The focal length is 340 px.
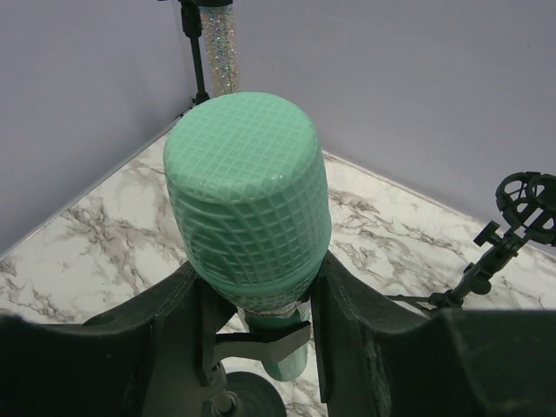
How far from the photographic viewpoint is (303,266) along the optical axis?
96mm

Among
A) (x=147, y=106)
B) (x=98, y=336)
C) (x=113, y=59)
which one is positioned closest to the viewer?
(x=98, y=336)

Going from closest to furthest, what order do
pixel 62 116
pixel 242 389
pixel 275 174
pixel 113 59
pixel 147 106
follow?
pixel 275 174
pixel 242 389
pixel 62 116
pixel 113 59
pixel 147 106

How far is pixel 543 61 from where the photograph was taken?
1.274 feet

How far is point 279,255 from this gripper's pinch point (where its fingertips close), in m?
0.063

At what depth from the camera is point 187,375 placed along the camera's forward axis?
9.4 centimetres

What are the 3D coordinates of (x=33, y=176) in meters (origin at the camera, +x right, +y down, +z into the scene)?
(-0.388, -0.053, 0.530)

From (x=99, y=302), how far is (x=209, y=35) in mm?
384

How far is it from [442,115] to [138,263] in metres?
0.499

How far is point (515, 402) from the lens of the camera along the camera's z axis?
2.9cm

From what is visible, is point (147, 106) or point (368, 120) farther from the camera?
point (147, 106)

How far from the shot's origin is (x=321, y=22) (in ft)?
1.643

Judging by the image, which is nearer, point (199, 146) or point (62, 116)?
point (199, 146)

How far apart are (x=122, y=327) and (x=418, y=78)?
515 mm

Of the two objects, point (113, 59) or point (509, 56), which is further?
point (113, 59)

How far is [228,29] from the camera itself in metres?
0.412

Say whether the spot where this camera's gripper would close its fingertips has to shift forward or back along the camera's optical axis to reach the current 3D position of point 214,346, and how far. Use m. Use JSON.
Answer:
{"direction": "back", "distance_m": 0.018}

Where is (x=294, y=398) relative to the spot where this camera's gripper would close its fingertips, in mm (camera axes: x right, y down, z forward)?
(24, 205, 255)

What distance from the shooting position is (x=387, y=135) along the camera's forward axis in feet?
1.874

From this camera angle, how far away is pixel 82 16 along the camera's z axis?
0.495 metres

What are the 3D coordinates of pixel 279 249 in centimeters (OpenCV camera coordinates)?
(0.0, 1.0, 8.5)

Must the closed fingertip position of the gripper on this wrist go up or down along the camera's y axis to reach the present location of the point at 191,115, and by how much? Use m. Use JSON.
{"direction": "up", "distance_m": 0.043}

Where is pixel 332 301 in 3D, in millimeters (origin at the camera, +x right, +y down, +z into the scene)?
(14, 25, 95)

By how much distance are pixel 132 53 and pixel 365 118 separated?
0.420 m

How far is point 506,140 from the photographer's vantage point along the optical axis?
0.469m

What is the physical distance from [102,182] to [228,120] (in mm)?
599
